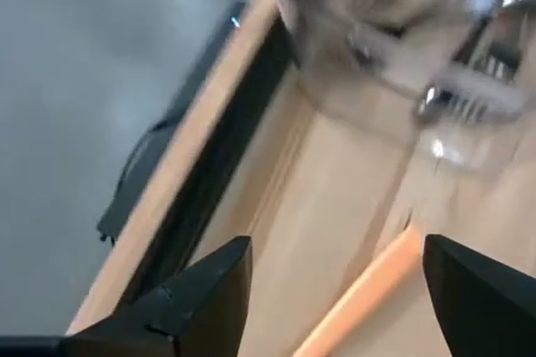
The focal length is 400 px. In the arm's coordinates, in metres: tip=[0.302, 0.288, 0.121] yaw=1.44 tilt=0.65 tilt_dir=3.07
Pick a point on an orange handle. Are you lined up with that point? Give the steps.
Orange handle: pixel (353, 311)
Where the gripper would land if lowered straight down: (333, 283)
Gap right in the image ≈ 0.012 m
Gap up in the image ≈ -0.016 m
Image right, in the arm's axes = (cos(yaw), sin(yaw)) = (cos(1.44), sin(1.44)) = (0.130, 0.991)
Image up, in the arm's axes = (-sin(yaw), cos(yaw)) = (-0.991, 0.130)
Move = gap right · image right + gap up · image up = 0.012 · (0.130, 0.991) + (-0.016) · (-0.991, 0.130) = (0.017, 0.010) m
Target = tip + move = (0.302, 0.288) + (0.017, 0.010) = (0.319, 0.298) m
Length of the move = √(0.017² + 0.010²) = 0.01972 m
Lined up (within 0.02 m)? 0.01972 < 0.02, so yes
